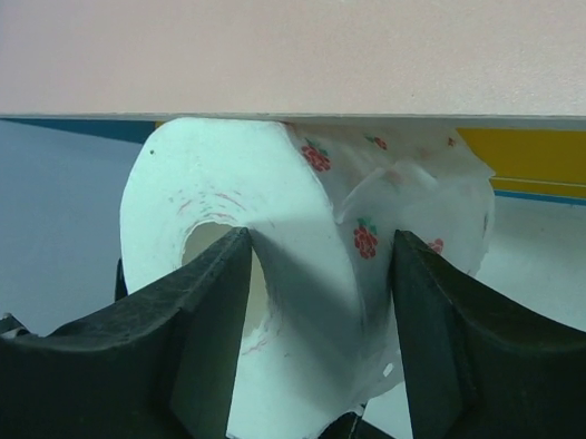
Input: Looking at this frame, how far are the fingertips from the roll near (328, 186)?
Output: 26 millimetres
